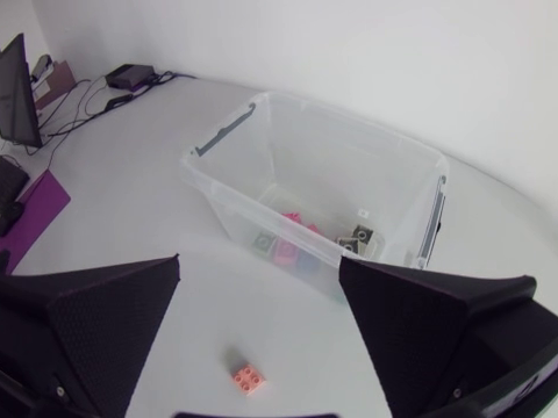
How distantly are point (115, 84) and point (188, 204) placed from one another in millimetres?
787

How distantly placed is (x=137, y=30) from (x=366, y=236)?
1102mm

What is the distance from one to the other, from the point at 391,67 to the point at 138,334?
0.61 m

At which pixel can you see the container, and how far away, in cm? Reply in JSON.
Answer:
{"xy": [233, 191], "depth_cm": 25.2}

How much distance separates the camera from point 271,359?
12.27 inches

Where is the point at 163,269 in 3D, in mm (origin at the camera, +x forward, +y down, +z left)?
(86, 22, 41)

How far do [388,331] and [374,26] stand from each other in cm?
56.6

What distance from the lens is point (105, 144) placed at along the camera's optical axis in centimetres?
61.9

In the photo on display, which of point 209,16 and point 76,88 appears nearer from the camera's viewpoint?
point 209,16

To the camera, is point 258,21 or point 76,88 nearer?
point 258,21

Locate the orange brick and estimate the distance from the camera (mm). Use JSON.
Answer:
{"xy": [245, 375], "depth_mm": 285}

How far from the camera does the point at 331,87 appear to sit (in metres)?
0.60

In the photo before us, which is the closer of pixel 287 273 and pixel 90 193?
pixel 287 273

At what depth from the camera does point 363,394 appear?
27.2 centimetres

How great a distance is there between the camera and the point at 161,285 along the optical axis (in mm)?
84

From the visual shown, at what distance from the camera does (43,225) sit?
449 mm

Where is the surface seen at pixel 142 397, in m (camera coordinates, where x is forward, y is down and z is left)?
(0.267, 0.273, 0.187)

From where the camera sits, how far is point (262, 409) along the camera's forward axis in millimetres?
268

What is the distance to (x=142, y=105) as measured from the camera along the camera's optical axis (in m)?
0.73
